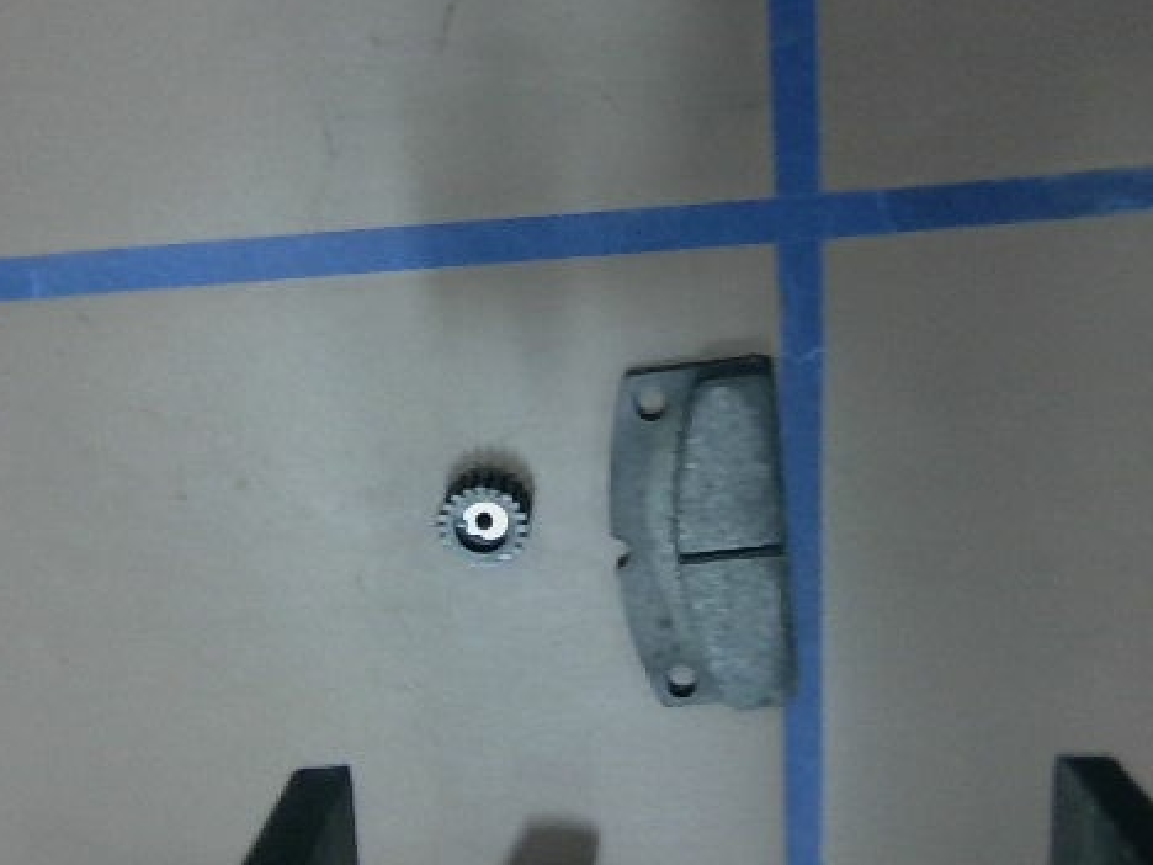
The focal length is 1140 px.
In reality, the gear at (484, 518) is 0.02 m wide.
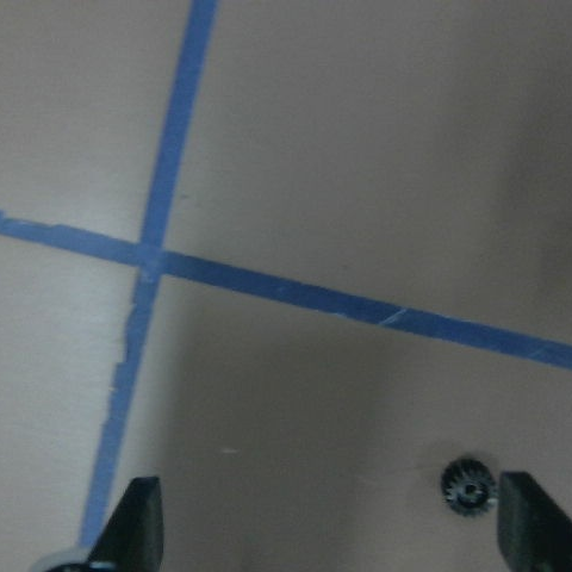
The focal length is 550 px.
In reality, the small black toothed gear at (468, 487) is 0.02 m wide.
